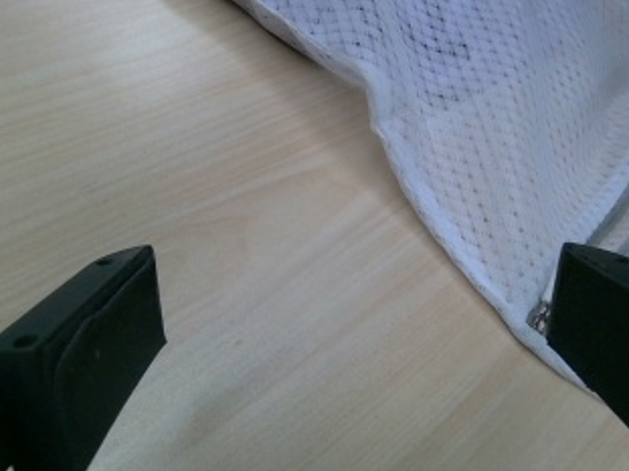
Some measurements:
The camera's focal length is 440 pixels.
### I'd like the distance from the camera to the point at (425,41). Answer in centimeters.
24.6 cm, roughly.

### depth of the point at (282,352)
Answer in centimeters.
Roughly 16.9 cm from the viewpoint.

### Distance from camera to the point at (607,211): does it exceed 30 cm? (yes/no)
No

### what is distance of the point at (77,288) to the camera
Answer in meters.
0.074 m.

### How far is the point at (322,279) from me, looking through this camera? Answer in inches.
7.3 in, roughly.

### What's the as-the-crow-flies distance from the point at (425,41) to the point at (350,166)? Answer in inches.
Best guess: 3.6 in.

